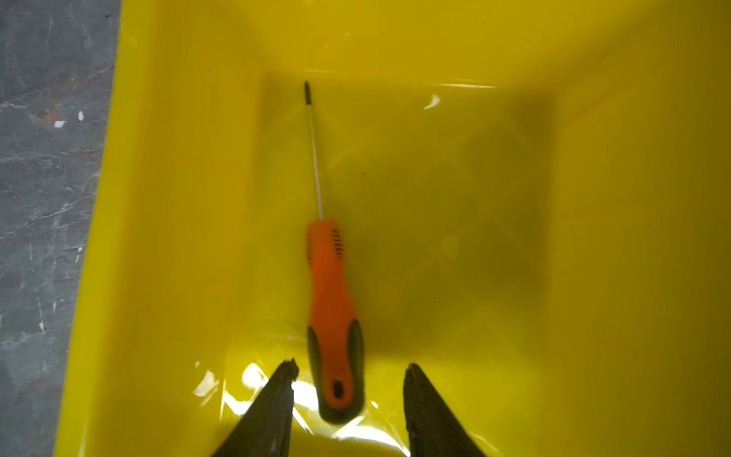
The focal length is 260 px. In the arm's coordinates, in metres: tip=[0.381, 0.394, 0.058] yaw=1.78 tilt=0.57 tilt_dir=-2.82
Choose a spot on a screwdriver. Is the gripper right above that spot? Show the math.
Screwdriver: pixel (332, 301)
Spot straight below the gripper: (353, 355)
Error right in the picture: about -0.010 m
Error up in the picture: about 0.021 m
Picture right, in the arm's axes = (cos(yaw), sin(yaw)) = (cos(1.78), sin(1.78)) = (-0.208, 0.978)
Picture up, in the arm's axes = (-sin(yaw), cos(yaw)) = (-0.978, -0.208)
Move = error right * picture right + error up * picture up = -0.010 * (-0.208, 0.978) + 0.021 * (-0.978, -0.208) = (-0.018, -0.014) m
Target = tip + move = (0.381, 0.394) + (-0.018, -0.014) = (0.363, 0.380) m
Length of the move = sqrt((-0.018)^2 + (-0.014)^2) = 0.023 m
Lined up (within 0.02 m)? 0.023 >= 0.02, so no
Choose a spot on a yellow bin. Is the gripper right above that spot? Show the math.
Yellow bin: pixel (178, 198)
Spot straight below the gripper: (353, 355)
Error right in the picture: about -0.057 m
Error up in the picture: about 0.059 m
Picture right, in the arm's axes = (cos(yaw), sin(yaw)) = (cos(1.78), sin(1.78)) = (-0.208, 0.978)
Picture up, in the arm's axes = (-sin(yaw), cos(yaw)) = (-0.978, -0.208)
Move = error right * picture right + error up * picture up = -0.057 * (-0.208, 0.978) + 0.059 * (-0.978, -0.208) = (-0.046, -0.068) m
Target = tip + move = (0.381, 0.394) + (-0.046, -0.068) = (0.335, 0.326) m
Length of the move = sqrt((-0.046)^2 + (-0.068)^2) = 0.082 m
Lined up (within 0.02 m)? 0.082 >= 0.02, so no
